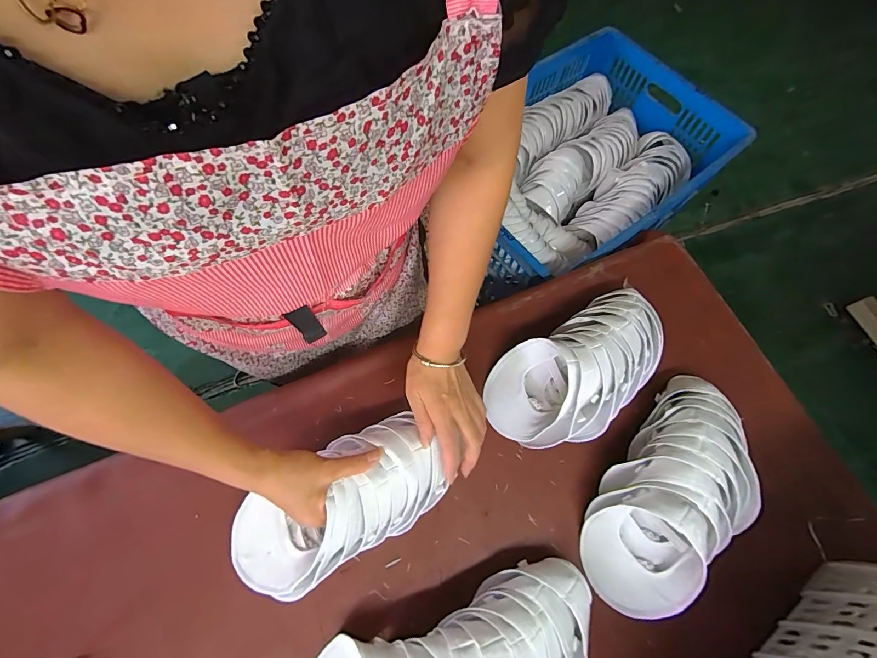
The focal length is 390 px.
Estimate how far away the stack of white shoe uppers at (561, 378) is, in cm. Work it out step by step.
Endpoints: (489, 423), (661, 321)
Physical span ≈ 28.9 cm
Apparent span = √((661 − 489)² + (423 − 321)²) = 200 px
Distance = focal length × physical span / apparent span = 390 × 28.9 / 200 = 56.4 cm
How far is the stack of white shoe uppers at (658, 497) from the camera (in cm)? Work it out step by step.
Endpoints: (733, 405), (602, 600)
Physical span ≈ 30.7 cm
Apparent span = √((733 − 602)² + (600 − 405)²) = 235 px
Distance = focal length × physical span / apparent span = 390 × 30.7 / 235 = 50.9 cm
